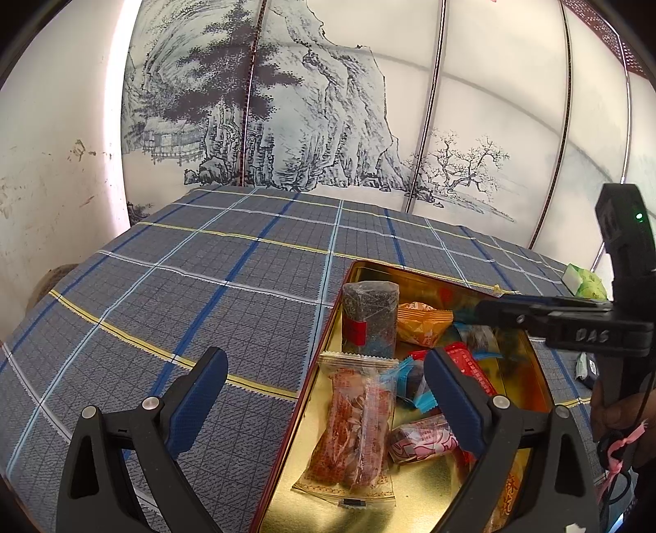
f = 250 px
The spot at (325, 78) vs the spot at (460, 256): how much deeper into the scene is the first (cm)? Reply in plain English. The camera's distance to the spot at (325, 78) is greater than its distance to the spot at (460, 256) by 8.7 cm.
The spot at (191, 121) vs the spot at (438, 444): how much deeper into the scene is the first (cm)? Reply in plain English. The camera's distance to the spot at (191, 121) is greater than its distance to the spot at (438, 444) by 44.3 cm.
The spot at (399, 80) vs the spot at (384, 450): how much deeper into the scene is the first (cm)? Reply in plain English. The camera's distance to the spot at (399, 80) is greater than its distance to the spot at (384, 450) by 38.1 cm.
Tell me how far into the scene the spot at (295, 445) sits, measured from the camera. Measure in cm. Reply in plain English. The camera sees the spot at (295, 445) at a depth of 13.1 cm.
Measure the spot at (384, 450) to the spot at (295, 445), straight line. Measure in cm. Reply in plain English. The distance of the spot at (384, 450) from the spot at (295, 445) is about 5.4 cm.
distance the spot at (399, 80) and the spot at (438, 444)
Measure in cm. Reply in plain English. Measured point to point, the spot at (399, 80) and the spot at (438, 444) are 74.7 cm apart.
